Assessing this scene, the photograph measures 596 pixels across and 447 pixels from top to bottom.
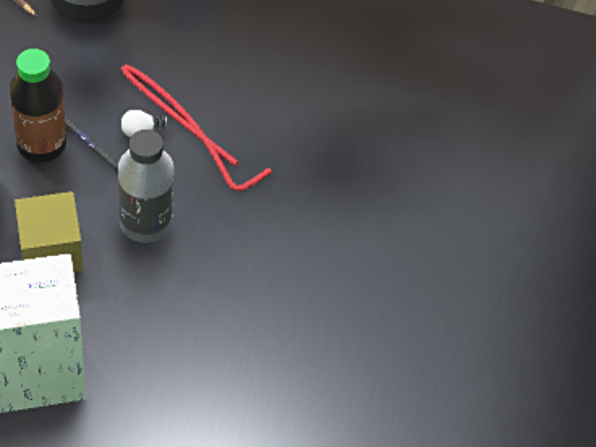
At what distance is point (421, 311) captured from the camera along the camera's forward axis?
48.17 inches

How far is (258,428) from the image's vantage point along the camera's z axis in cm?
114.3

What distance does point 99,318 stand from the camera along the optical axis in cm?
118.4

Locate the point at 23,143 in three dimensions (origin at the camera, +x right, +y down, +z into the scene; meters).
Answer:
(-0.273, -0.079, 1.248)

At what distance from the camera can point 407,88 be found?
1.368 metres

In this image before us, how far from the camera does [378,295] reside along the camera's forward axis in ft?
4.028

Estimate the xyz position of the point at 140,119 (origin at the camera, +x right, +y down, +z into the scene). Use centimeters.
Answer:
(-16.0, -10.5, 127.6)

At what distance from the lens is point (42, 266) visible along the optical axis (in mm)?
1030

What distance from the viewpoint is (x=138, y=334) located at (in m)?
1.179

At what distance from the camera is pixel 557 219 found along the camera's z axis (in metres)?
1.296

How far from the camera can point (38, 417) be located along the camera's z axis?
1.126 meters
